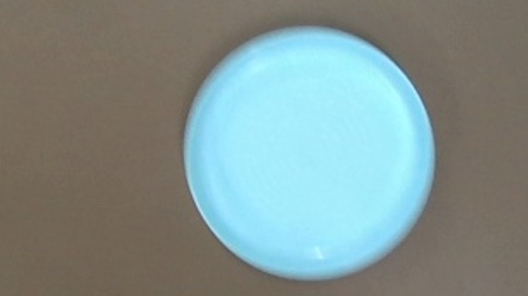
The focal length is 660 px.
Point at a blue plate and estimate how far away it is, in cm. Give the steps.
Pixel: (307, 135)
Edge pixels: (309, 28), (309, 278)
Span in pixels = 278 - 28 = 250 px
Physical span ≈ 18.8 cm
Distance = focal length × physical span / span in pixels = 660 × 18.8 / 250 = 49.6 cm
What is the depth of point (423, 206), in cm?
50.9
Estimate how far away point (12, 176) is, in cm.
53.6
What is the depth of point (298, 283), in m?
0.54
